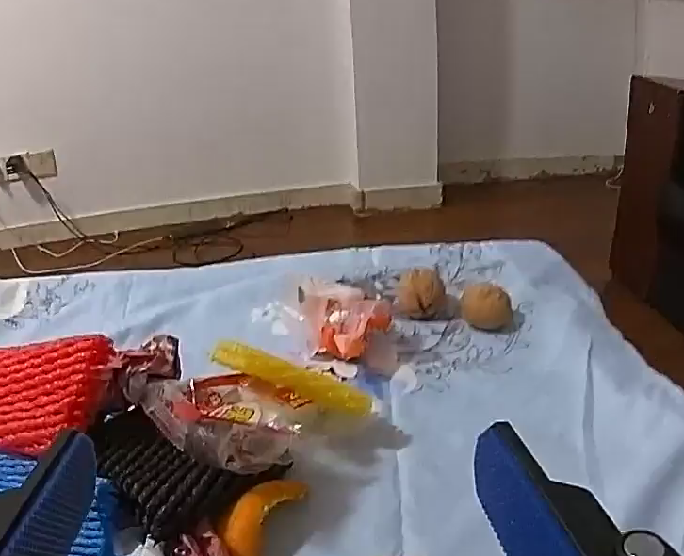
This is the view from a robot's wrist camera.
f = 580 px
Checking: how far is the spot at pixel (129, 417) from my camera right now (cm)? 26.3 centimetres
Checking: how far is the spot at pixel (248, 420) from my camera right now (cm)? 25.2 centimetres
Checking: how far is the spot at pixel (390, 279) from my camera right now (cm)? 44.8 centimetres
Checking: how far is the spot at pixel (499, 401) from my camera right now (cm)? 33.2 centimetres
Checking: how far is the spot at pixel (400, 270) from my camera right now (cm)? 45.4 centimetres
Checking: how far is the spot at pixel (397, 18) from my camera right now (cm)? 162.5 centimetres
